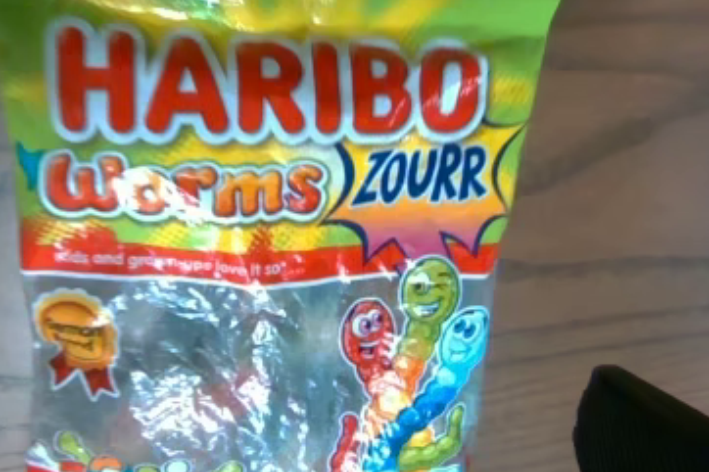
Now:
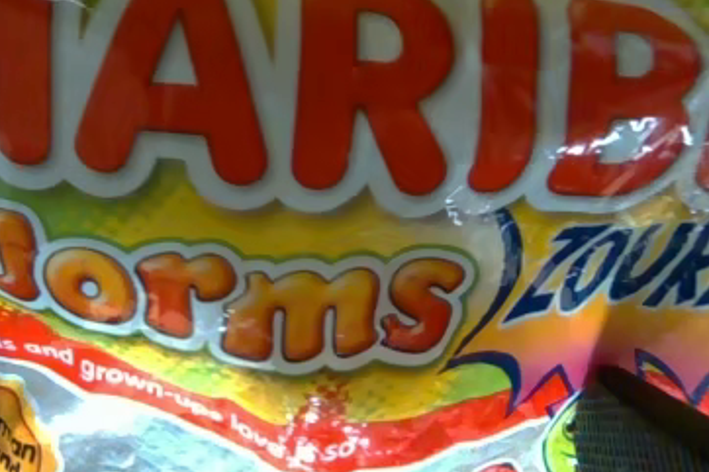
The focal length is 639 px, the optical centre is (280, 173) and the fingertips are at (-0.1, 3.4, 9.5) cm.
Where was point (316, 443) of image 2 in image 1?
[260, 263]
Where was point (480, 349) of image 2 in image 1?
[340, 218]
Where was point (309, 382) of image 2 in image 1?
[254, 227]
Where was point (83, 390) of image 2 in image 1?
[130, 276]
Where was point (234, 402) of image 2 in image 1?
[217, 250]
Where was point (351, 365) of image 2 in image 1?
[272, 218]
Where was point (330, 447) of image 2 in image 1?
[267, 266]
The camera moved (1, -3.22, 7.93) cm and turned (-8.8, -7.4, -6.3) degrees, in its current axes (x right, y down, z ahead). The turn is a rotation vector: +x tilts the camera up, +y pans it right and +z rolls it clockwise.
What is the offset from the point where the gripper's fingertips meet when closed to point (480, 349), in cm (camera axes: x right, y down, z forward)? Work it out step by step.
In image 1: (340, 218)
Lens distortion: small
Corrected for the turn = (340, 218) rotated by (8.8, 7.4, 6.3) degrees = (425, 131)
Parallax in y = 131 - 349 = -218 px
Pixels from centre = 131 - 173 = -42 px
Depth = (focal length * move down - pixels from centre * move ahead) / parallax = (639 * (-3.22) - (-42) * 7.93) / (-218) = (-2057.58 - (-333.06)) / (-218) = -1724.52 / (-218) = 7.9 cm
Right of the camera = (x - centre x) * depth / focal length = (480 - 280) * 7.9 / 639 = 2.5 cm
Down from the camera = (y - centre y) * depth / focal length = (349 - 173) * 7.9 / 639 = 2.2 cm
From the fingertips = (right, down, depth) - fingertips = (2.5, 2.2, 7.9) - (-0.1, 3.4, 9.5) = (2.6, -1.2, -1.6) cm
If I closed now, would that point be between the fingertips? maybe
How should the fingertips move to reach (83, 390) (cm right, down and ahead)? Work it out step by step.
In image 1: (130, 276)
Lens distortion: small
Corrected for the turn = (130, 276) rotated by (8.8, 7.4, 6.3) degrees = (211, 164)
Parallax in y = 164 - 390 = -226 px
Pixels from centre = 164 - 173 = -9 px
Depth = (focal length * move down - pixels from centre * move ahead) / parallax = (639 * (-3.22) - (-9) * 7.93) / (-226) = (-2057.58 - (-71.37)) / (-226) = -1986.21 / (-226) = 8.8 cm
Right of the camera = (x - centre x) * depth / focal length = (83 - 280) * 8.8 / 639 = -2.7 cm
Down from the camera = (y - centre y) * depth / focal length = (390 - 173) * 8.8 / 639 = 3.0 cm
From the fingertips = (right, down, depth) - fingertips = (-2.7, 3.0, 8.8) - (-0.1, 3.4, 9.5) = (-2.6, -0.4, -0.7) cm
If I closed now, would that point be between the fingertips? maybe
